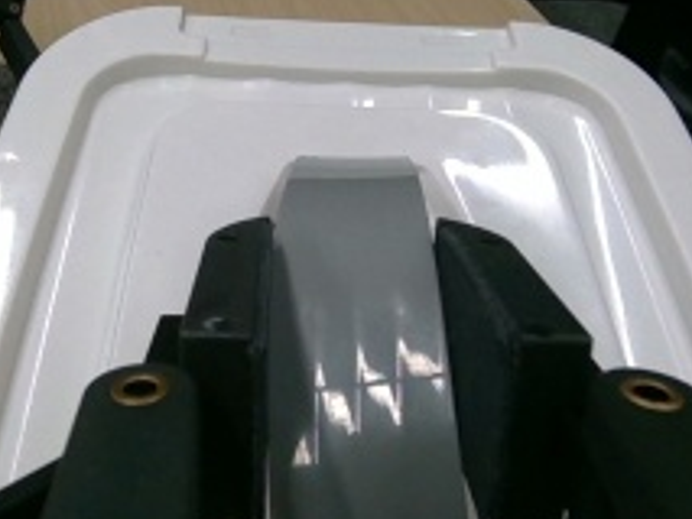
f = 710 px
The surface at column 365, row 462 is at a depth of 82 mm.
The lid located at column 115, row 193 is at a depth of 156 mm.
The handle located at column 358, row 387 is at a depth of 86 mm.
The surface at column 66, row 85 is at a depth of 165 mm.
